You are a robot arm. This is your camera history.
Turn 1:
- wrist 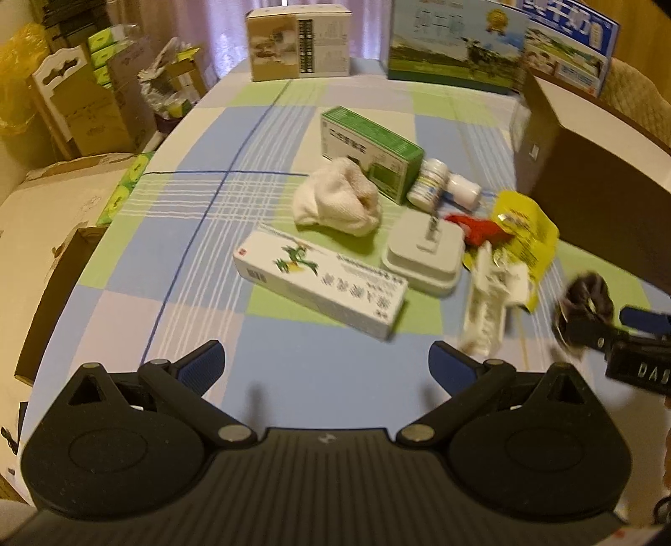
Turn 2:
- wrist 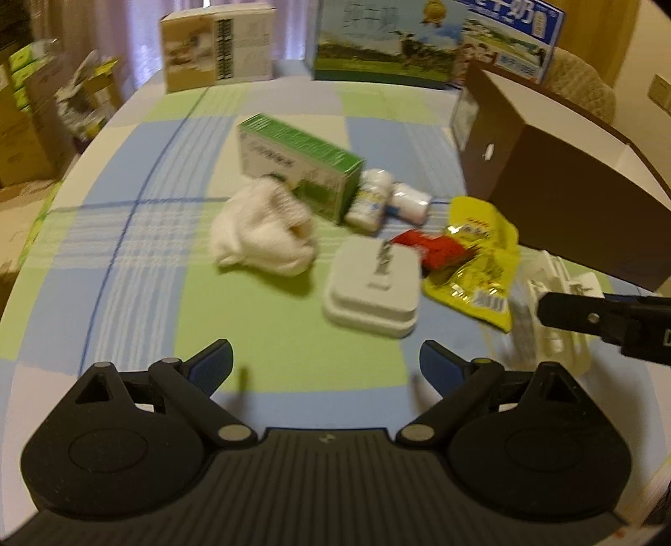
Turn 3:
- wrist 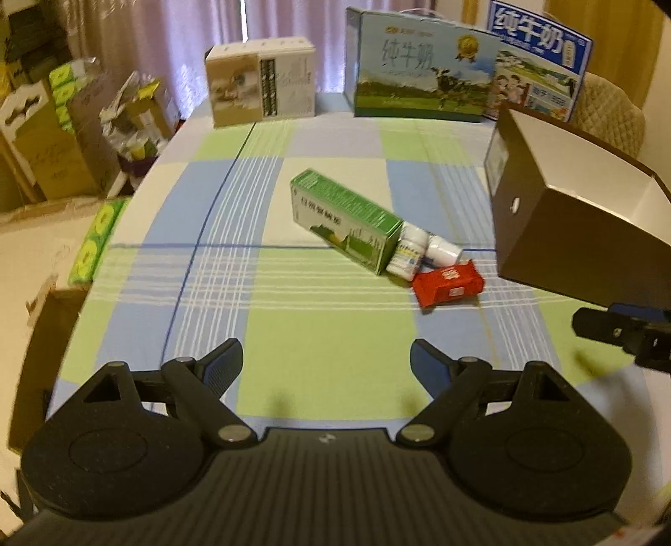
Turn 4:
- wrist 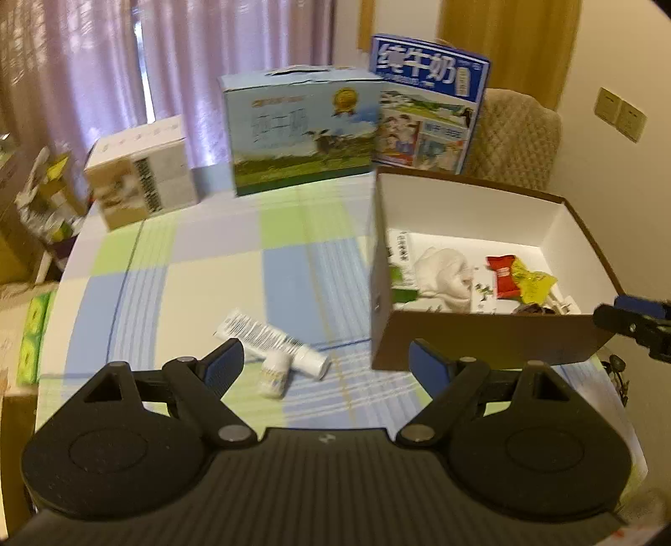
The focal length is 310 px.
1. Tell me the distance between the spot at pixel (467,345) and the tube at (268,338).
218 mm
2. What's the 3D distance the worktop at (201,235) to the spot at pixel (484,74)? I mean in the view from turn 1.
588 mm
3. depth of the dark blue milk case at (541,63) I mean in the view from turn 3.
412 mm
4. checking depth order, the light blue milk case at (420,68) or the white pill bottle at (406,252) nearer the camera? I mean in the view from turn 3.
the white pill bottle
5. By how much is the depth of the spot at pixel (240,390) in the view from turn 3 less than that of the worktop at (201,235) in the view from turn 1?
55 mm
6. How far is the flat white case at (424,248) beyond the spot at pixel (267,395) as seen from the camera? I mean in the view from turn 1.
35 mm
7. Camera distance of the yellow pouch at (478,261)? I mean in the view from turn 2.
229 mm
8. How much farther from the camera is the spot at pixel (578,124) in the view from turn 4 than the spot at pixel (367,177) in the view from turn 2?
389 mm
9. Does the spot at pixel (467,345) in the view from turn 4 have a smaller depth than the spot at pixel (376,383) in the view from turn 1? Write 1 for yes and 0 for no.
0
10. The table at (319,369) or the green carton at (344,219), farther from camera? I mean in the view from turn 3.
the green carton
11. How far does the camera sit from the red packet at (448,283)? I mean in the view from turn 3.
263 mm
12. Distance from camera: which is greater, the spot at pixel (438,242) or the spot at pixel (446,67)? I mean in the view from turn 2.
the spot at pixel (446,67)
